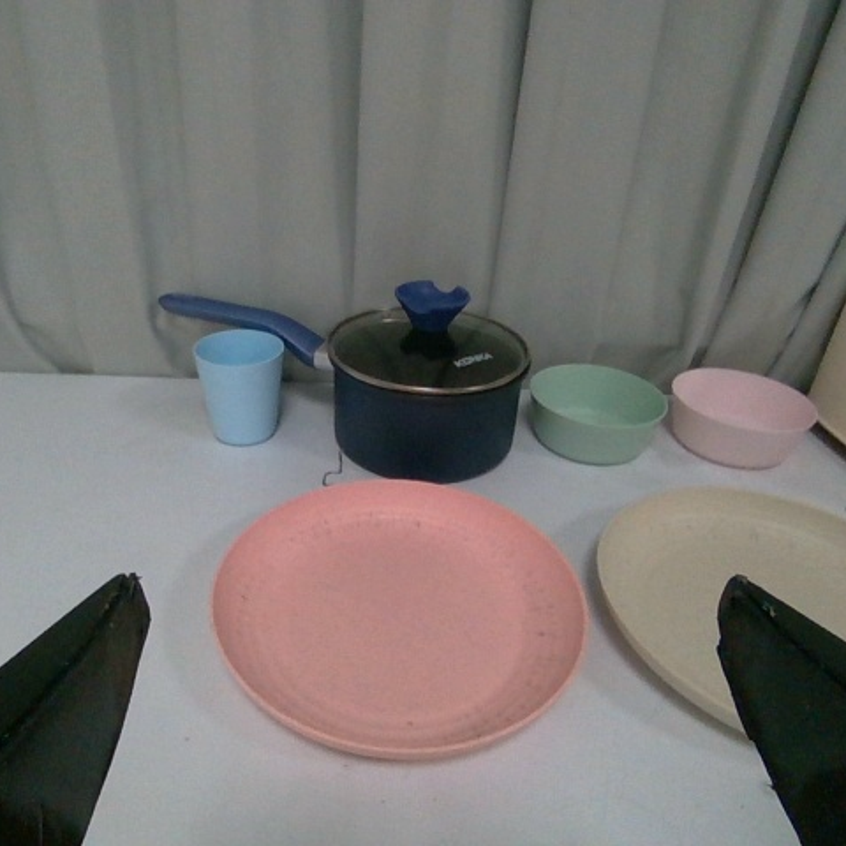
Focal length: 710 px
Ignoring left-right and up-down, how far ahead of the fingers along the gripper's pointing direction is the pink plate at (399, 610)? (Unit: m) 0.256
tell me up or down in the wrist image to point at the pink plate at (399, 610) down
